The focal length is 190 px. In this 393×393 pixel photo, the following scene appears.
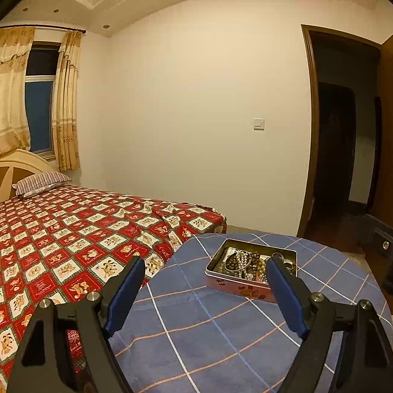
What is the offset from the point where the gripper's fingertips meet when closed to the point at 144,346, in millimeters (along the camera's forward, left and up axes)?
(93, 94, -197)

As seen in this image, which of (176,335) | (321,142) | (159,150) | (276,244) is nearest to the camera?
(176,335)

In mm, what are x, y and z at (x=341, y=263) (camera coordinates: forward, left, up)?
(382, -409, -182)

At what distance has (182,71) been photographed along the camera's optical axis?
153.6 cm

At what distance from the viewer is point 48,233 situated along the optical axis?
0.60 m

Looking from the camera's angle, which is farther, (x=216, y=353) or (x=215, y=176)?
(x=215, y=176)

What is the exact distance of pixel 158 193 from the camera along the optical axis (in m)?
2.04

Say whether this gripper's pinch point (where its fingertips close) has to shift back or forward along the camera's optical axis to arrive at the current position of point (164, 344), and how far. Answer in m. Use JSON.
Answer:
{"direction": "forward", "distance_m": 0.101}

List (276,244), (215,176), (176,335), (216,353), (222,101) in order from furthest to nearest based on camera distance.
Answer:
(215,176), (222,101), (276,244), (176,335), (216,353)

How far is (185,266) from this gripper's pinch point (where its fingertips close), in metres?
0.34

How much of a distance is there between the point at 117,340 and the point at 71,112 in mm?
2319

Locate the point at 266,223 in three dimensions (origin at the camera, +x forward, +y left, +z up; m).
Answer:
(1.589, -0.630, -0.238)

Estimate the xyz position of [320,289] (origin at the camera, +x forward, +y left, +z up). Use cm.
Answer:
(32.1, -28.8, -21.3)

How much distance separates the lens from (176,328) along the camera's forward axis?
266 mm

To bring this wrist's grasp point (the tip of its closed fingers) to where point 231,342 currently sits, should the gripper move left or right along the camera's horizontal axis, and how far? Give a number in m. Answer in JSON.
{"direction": "right", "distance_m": 0.051}

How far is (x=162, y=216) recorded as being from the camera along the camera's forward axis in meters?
0.69

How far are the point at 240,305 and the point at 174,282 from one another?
15.4 centimetres

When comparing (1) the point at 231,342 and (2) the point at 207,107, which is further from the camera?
(2) the point at 207,107

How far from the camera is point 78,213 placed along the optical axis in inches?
32.12

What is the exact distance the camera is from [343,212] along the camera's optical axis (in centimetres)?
230.0

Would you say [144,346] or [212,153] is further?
[212,153]

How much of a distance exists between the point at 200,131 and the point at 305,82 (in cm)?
103.4

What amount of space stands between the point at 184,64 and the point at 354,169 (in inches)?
116.28

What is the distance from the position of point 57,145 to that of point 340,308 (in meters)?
2.35

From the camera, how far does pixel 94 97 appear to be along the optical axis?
1966 millimetres

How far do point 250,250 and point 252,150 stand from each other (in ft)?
3.87

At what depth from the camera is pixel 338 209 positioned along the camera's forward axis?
2.40 m
